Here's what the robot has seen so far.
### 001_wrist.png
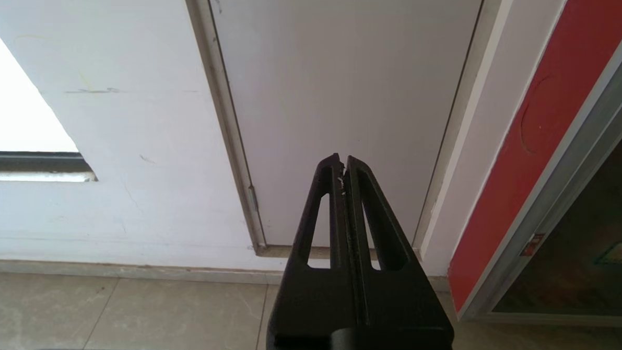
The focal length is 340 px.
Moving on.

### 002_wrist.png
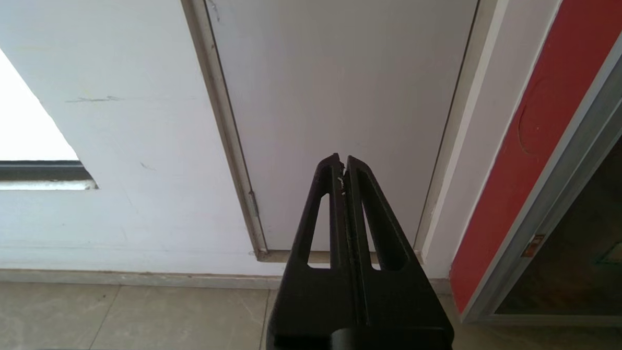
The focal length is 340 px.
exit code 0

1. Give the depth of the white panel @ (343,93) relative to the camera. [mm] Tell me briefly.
Around 768mm.
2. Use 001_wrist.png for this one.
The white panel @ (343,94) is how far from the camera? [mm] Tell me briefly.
Roughly 771mm from the viewpoint.
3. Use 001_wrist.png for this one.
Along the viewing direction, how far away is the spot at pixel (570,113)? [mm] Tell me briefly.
Approximately 569mm.
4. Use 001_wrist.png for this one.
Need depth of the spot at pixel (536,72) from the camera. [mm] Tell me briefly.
I'd estimate 668mm.
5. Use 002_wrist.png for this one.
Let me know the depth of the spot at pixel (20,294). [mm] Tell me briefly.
1355mm.
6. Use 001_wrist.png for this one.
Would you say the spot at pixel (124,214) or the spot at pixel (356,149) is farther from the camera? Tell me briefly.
The spot at pixel (124,214), I'd say.
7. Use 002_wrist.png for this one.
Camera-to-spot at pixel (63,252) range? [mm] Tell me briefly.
1254mm from the camera.
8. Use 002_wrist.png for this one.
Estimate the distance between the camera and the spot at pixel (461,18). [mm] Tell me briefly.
647mm from the camera.
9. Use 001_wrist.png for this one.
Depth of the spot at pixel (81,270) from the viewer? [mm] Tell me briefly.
It's 1348mm away.
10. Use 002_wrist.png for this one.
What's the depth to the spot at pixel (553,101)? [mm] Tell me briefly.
Approximately 610mm.
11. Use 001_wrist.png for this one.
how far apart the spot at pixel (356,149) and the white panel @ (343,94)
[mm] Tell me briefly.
roughly 157mm
